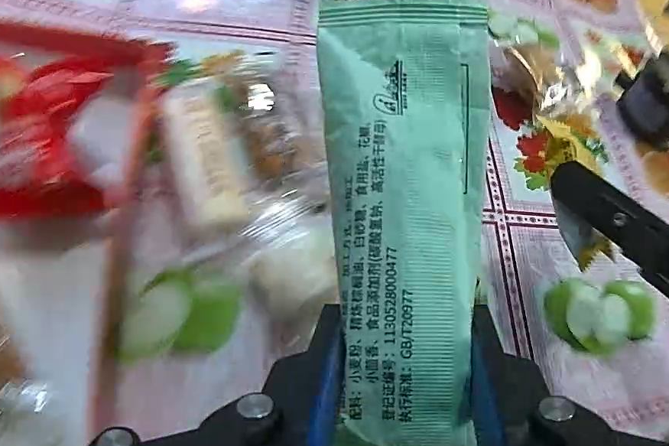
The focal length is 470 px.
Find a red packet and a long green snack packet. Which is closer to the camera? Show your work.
Red packet: at (34, 135), depth ~ 14.2 cm
Long green snack packet: at (408, 157), depth ~ 11.4 cm
Compare the depths: 11.4 < 14.2
Closer: long green snack packet
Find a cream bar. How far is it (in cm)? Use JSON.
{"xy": [202, 157], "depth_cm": 20.6}
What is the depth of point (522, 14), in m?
0.39
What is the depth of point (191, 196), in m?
0.20
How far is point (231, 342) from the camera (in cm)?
18.4
